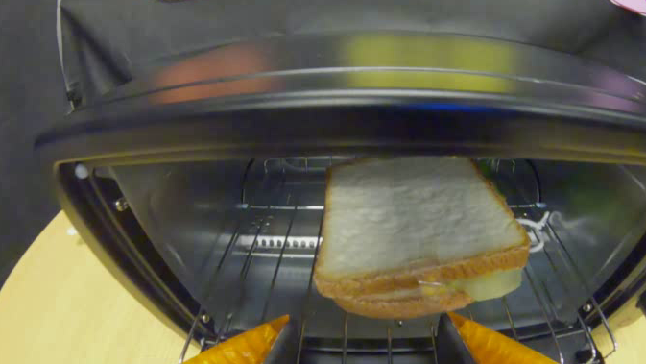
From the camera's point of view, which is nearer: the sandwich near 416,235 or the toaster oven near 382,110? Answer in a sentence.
Pretty sure it's the toaster oven.

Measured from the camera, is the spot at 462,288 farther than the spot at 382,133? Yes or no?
Yes.

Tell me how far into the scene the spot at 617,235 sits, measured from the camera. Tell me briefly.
111 mm.

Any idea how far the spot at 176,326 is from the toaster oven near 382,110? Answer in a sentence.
It's about 170 mm.

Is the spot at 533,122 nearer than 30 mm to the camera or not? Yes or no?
No.

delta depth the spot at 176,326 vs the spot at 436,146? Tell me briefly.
Approximately 83 mm.

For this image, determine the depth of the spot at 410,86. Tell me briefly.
About 63 mm.

